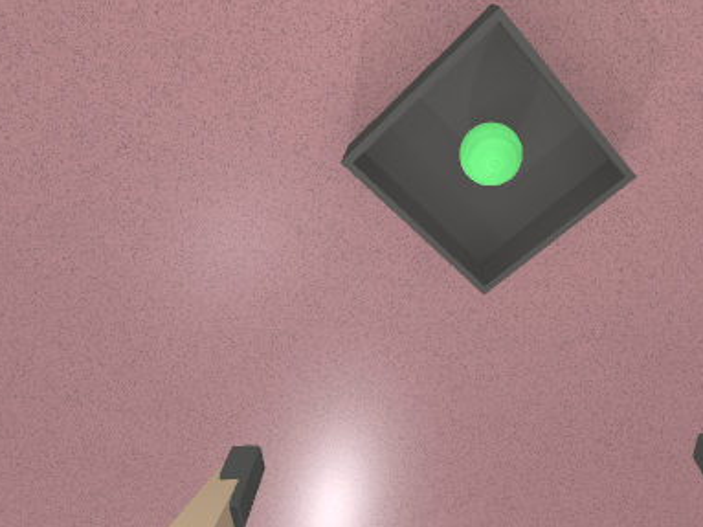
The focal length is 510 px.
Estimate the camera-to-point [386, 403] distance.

45.7cm

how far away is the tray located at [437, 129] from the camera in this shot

32.6cm

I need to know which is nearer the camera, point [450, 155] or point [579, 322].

point [450, 155]

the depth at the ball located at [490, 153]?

29.0cm

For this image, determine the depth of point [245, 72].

32.9cm

